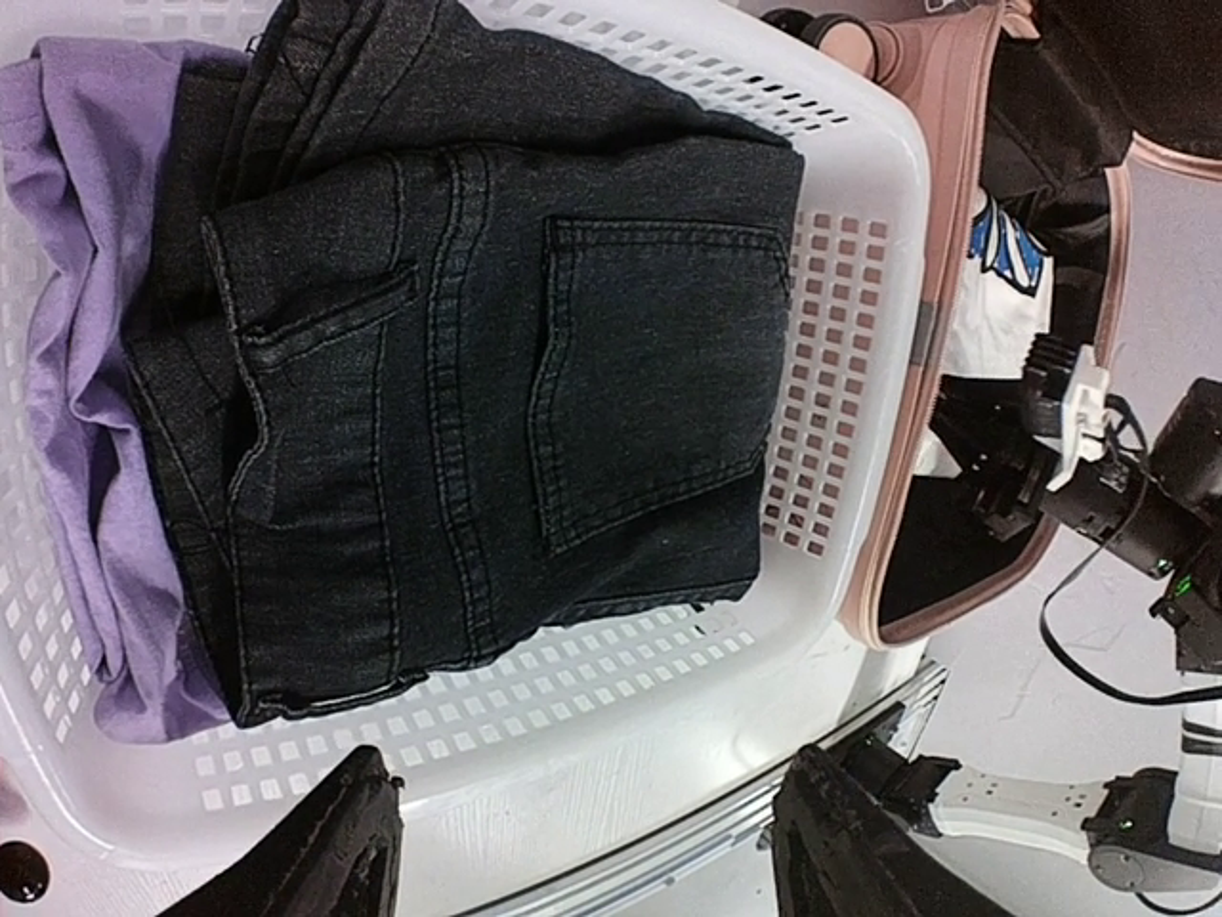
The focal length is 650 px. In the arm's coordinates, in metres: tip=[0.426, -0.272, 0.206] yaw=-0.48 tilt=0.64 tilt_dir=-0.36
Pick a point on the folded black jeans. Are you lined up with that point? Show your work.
Folded black jeans: pixel (478, 363)
Spot straight below the gripper: (334, 488)
Gap right in the image ≈ 0.050 m
Gap up in the image ≈ 0.033 m
Image right, in the arm's axes = (cos(yaw), sin(yaw)) = (cos(-0.48), sin(-0.48)) = (0.887, -0.462)
Image up, in the arm's axes = (-sin(yaw), cos(yaw)) = (0.462, 0.887)
Move = gap right · image right + gap up · image up = 0.050 · (0.887, -0.462) + 0.033 · (0.462, 0.887) = (0.060, 0.006) m
Goal = tip + move = (0.426, -0.272) + (0.060, 0.006) = (0.486, -0.266) m
Distance to move = √(0.060² + 0.006²) = 0.060 m
Lined up (within 0.02 m)? 0.060 ≥ 0.02, so no
